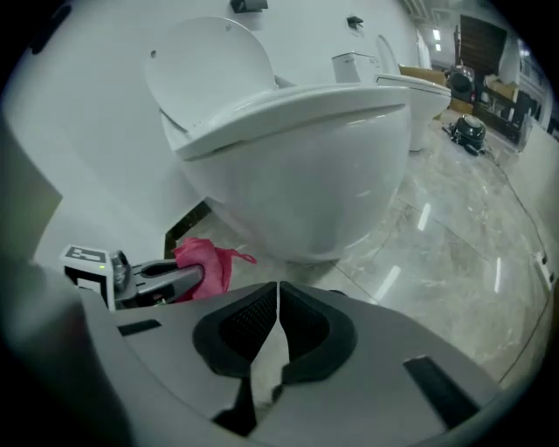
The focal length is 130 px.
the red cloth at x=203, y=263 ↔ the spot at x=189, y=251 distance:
2.8 cm
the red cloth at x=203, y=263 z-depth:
18.7 cm
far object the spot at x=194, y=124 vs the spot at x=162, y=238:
the spot at x=162, y=238
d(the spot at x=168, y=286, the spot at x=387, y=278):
49.5 cm
